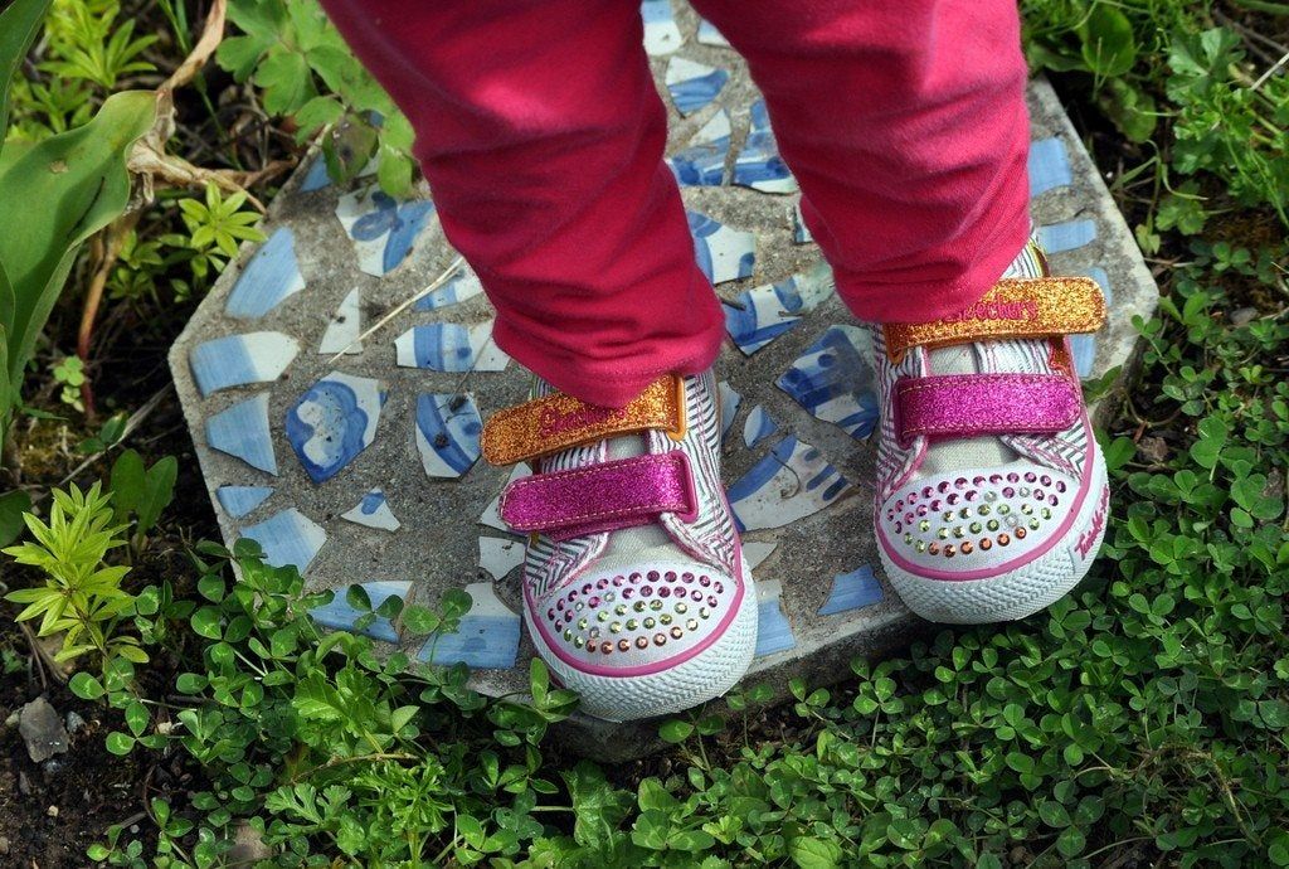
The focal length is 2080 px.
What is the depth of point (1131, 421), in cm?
69.7
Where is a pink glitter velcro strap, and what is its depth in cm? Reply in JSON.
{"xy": [599, 496], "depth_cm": 63.0}
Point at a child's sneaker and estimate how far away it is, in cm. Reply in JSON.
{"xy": [990, 451], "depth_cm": 62.6}
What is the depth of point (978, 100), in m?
0.547
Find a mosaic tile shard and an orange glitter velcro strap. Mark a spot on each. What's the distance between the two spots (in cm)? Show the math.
Mosaic tile shard: pixel (786, 486), depth ≈ 68.3 cm
Orange glitter velcro strap: pixel (1011, 314), depth ≈ 63.6 cm
Difference across the image ≈ 8.5 cm
Depth difference = 68.3 - 63.6 = 4.7 cm
Total distance = √(difference across the image² + depth difference²) = √(8.5² + 4.7²) = 9.7 cm
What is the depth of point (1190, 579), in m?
0.645
